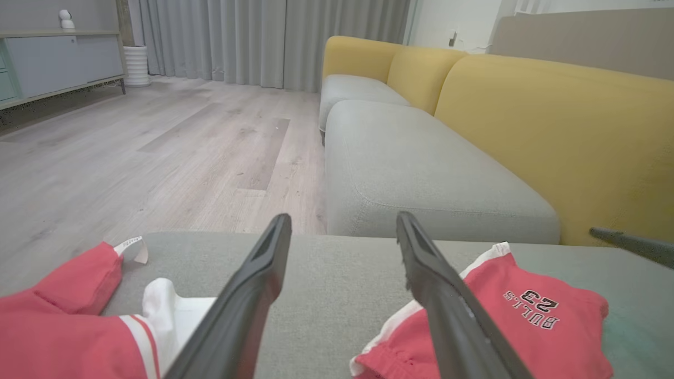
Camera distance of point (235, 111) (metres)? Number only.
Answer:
2.33
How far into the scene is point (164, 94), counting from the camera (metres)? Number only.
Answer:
2.60
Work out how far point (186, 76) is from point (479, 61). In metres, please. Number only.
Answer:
3.50
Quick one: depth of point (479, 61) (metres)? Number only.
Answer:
1.26
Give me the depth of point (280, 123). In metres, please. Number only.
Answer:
2.21
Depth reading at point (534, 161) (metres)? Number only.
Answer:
0.83
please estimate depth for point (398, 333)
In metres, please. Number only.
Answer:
0.23
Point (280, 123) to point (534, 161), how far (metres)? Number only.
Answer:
1.80
